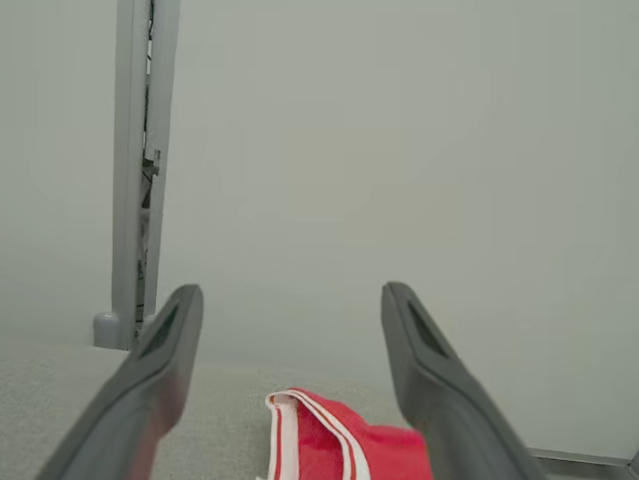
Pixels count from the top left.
Quick one: the spot at pixel [453, 302] or the spot at pixel [15, 413], which is farther out from the camera?
the spot at pixel [453, 302]
Depth reading at the spot at pixel [536, 285]?
72.6 centimeters
Estimate the depth separation of the spot at pixel [587, 443] relative to the spot at pixel [442, 281].
17.3 centimeters
